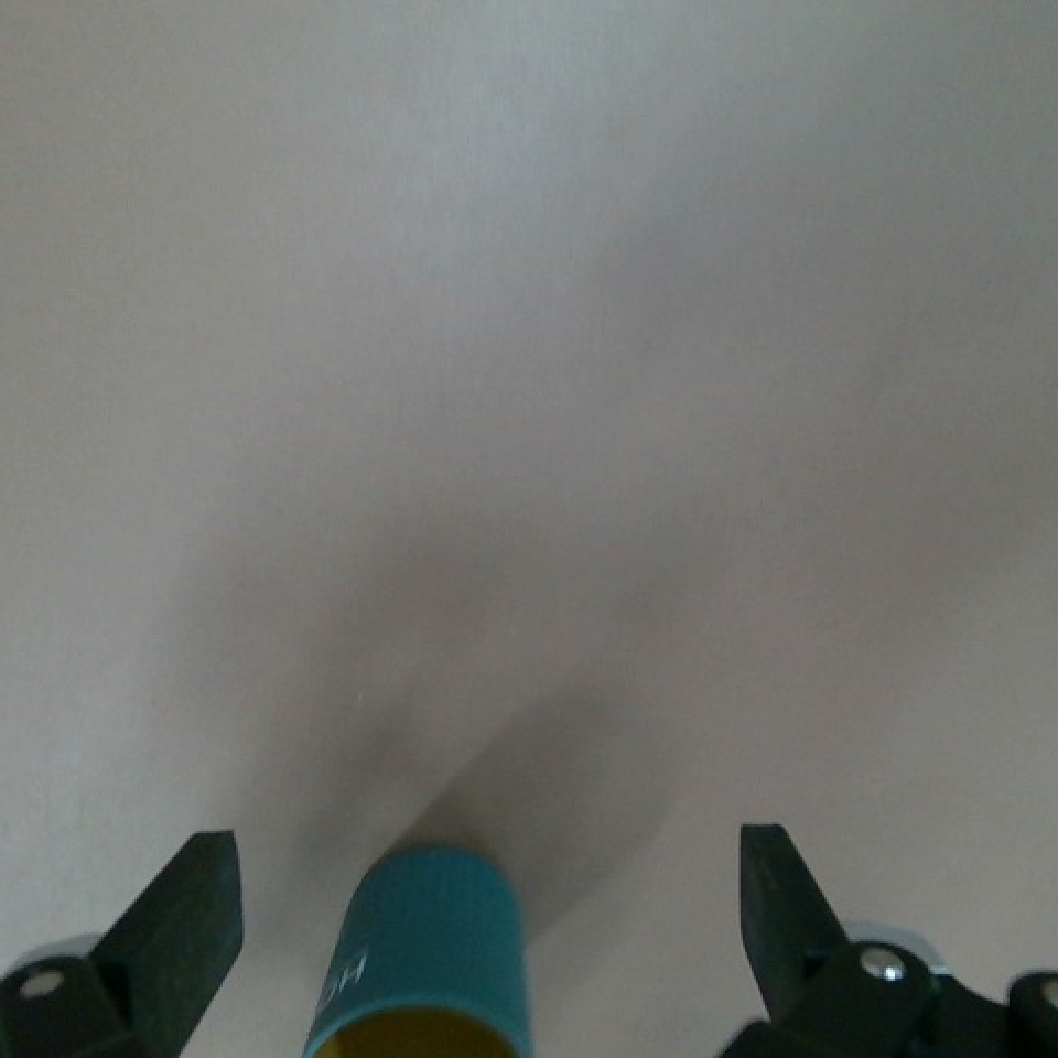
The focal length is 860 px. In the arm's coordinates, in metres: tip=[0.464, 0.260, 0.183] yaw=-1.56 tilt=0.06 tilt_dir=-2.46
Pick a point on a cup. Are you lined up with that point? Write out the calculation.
Cup: at (424, 964)
Going straight down, the gripper lands at: (498, 605)
Error right in the image ≈ -0.026 m
Error up in the image ≈ -0.099 m
Image right, in the arm's axes = (cos(yaw), sin(yaw)) = (cos(-1.56), sin(-1.56)) = (0.011, -1.000)
Image up, in the arm's axes = (-sin(yaw), cos(yaw)) = (1.000, 0.011)
Move = error right · image right + error up · image up = -0.026 · (0.011, -1.000) + (-0.099) · (1.000, 0.011) = (-0.099, 0.025) m
New position = tip + move = (0.464, 0.260) + (-0.099, 0.025) = (0.365, 0.285) m
Length of the move = √((-0.099)² + 0.025²) = 0.102 m
Lined up (within 0.02 m)? 0.102 ≥ 0.02, so no
